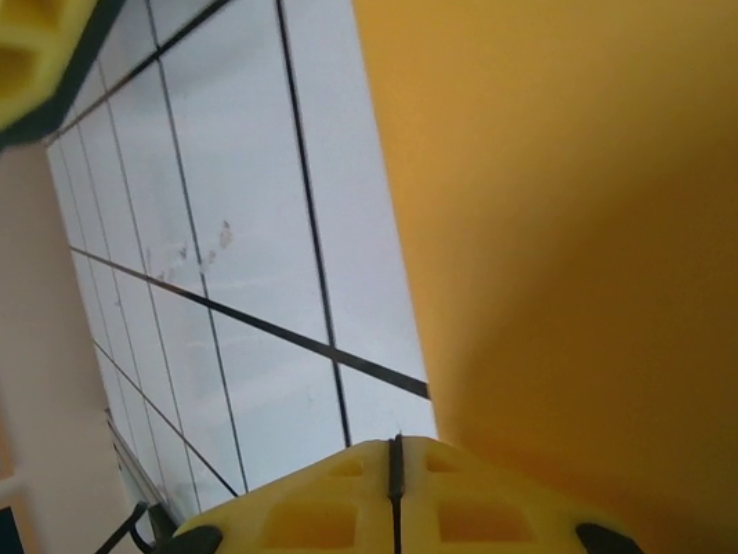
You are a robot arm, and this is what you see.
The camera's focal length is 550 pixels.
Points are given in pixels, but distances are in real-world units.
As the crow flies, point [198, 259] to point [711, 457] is 19.9 cm.
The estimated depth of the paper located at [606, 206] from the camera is 7.5 cm.
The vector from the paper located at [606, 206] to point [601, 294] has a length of 1.3 cm.
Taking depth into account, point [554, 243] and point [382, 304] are 5.1 cm apart.
